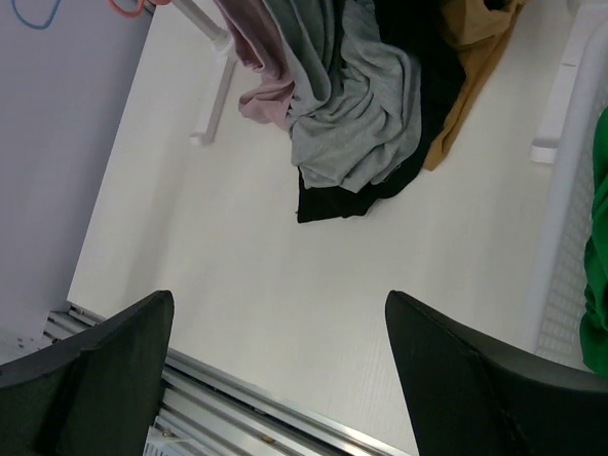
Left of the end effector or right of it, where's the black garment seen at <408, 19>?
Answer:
right
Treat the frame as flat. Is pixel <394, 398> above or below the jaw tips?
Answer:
below
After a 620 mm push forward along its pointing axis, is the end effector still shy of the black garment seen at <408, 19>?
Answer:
no
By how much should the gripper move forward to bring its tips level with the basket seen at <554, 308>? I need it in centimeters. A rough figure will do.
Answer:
7 cm
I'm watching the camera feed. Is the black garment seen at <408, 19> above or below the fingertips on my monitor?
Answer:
above
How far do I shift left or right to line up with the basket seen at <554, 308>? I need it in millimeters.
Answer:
right 195 mm
